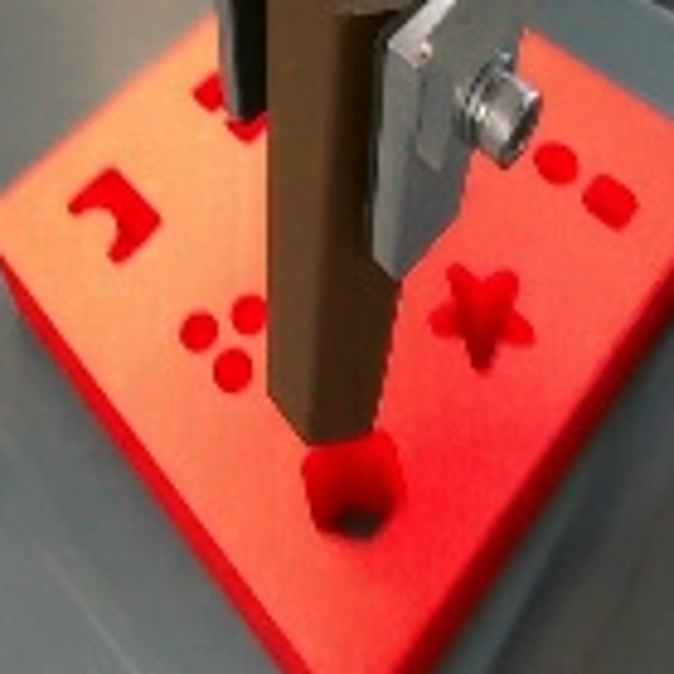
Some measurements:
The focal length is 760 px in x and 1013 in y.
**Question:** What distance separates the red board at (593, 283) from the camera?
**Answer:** 29.0 centimeters

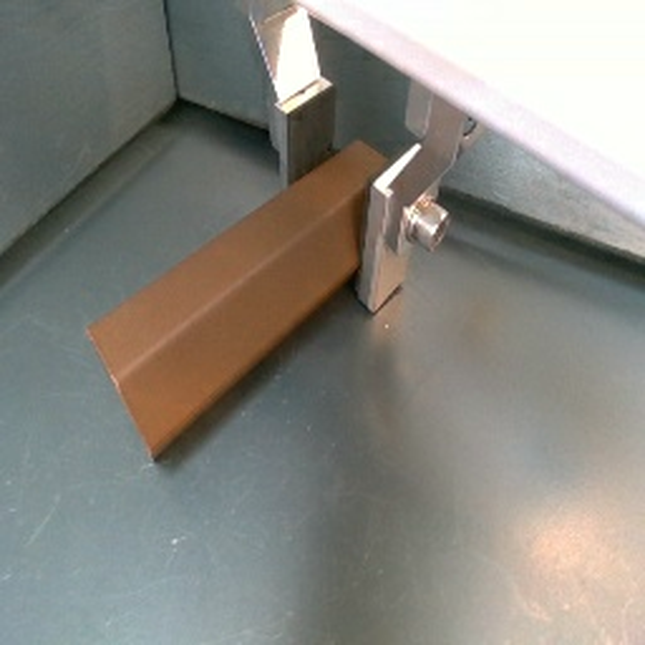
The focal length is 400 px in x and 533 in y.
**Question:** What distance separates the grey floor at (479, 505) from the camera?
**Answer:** 10.7 centimeters

